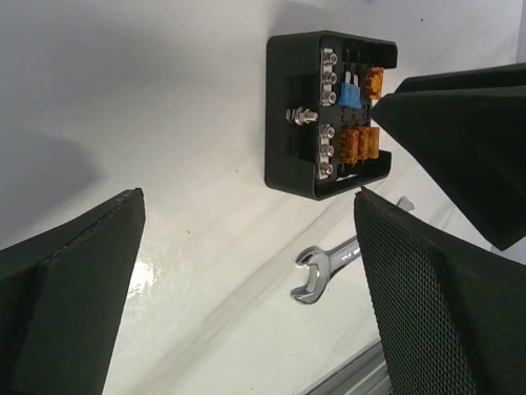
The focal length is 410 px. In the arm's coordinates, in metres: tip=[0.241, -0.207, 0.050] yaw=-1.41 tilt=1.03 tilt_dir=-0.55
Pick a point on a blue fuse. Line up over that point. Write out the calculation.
Blue fuse: at (350, 90)
Going straight down, the gripper lands at: (162, 175)
Offset right in the picture ≈ 0.104 m
Offset up in the picture ≈ 0.033 m
Picture right, in the arm's axes = (cos(yaw), sin(yaw)) = (cos(-1.41), sin(-1.41)) = (0.160, -0.987)
Picture up, in the arm's axes = (-sin(yaw), cos(yaw)) = (0.987, 0.160)
Move = offset right × picture right + offset up × picture up = 0.104 × (0.160, -0.987) + 0.033 × (0.987, 0.160) = (0.049, -0.097) m
New position = tip + move = (0.241, -0.207) + (0.049, -0.097) = (0.290, -0.304) m
Distance to move = √(0.049² + (-0.097)²) = 0.109 m
Lined up before moving (within 0.02 m)? 0.109 ≥ 0.02, so no
